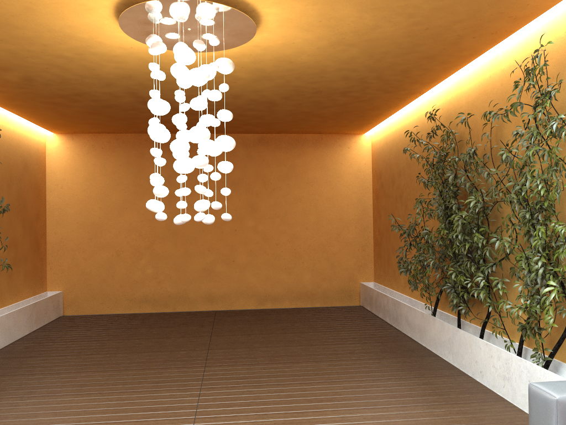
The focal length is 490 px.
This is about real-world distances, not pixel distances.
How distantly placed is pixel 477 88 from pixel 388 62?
95 cm

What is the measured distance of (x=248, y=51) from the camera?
4347 millimetres

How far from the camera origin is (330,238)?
8535 mm

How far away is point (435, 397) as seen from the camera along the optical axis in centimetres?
405

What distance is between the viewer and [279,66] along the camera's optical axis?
188 inches

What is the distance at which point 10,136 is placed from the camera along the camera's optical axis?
6.81m

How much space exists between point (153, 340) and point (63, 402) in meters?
2.13

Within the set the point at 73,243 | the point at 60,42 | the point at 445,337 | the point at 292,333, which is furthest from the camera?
the point at 73,243

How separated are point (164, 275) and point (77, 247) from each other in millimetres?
1486

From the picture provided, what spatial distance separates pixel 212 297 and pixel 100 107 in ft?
11.8

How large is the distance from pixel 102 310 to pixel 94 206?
5.64 feet

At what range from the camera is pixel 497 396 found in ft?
13.3

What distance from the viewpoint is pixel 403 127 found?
23.0ft

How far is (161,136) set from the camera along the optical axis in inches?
131

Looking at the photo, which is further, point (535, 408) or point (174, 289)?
point (174, 289)

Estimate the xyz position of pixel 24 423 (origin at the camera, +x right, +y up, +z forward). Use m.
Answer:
(-1.93, -1.57, 3.66)

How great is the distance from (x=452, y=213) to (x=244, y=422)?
9.21 feet

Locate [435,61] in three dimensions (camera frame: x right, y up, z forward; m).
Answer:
(1.47, 1.45, 4.70)

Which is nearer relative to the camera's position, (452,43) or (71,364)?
(452,43)

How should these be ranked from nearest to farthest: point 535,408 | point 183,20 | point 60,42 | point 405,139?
point 535,408
point 183,20
point 60,42
point 405,139

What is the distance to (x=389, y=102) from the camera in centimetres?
634

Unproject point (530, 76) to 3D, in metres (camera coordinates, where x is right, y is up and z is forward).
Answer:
(1.84, 1.01, 3.64)

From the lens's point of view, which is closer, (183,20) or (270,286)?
(183,20)
